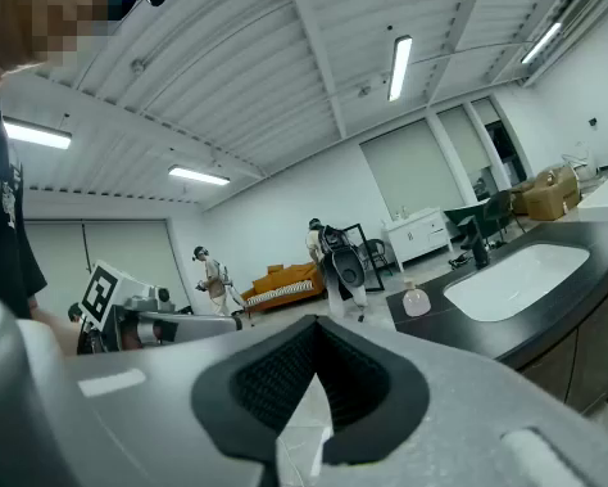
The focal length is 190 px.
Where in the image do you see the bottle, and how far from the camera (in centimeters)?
(416, 302), 49.5 centimeters

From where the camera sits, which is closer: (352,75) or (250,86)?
(250,86)

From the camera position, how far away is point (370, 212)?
3.489 meters

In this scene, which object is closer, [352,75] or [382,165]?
[352,75]

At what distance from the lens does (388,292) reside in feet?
8.282

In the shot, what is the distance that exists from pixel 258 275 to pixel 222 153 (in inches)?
104.03

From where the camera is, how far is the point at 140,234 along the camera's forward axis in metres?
3.112

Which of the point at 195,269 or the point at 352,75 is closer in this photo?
the point at 352,75

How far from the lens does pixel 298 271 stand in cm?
374.3

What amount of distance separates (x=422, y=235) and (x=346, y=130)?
2.381 m

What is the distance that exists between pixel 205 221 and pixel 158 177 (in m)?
1.937

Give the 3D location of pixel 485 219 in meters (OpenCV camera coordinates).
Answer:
(2.645, -0.295, 2.139)

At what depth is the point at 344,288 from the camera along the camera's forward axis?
9.668 feet

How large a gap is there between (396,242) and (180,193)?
4.262 meters

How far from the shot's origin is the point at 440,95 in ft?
8.559

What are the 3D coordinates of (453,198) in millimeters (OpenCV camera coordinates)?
(2920, -828, 3097)

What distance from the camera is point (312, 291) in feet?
11.271

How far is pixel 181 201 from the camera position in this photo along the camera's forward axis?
3948 millimetres
